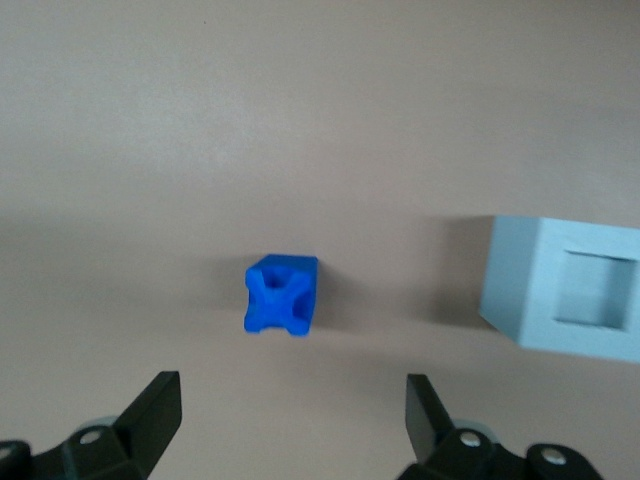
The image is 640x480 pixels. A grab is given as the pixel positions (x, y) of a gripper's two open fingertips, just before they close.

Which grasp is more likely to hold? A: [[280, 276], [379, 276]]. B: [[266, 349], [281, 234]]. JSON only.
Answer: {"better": "B", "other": "finger_hits_object"}

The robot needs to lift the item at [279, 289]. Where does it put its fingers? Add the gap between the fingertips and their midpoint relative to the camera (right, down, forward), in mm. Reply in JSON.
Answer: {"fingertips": [[237, 292], [328, 296]], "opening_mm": 68, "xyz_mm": [-31, 40, 288]}

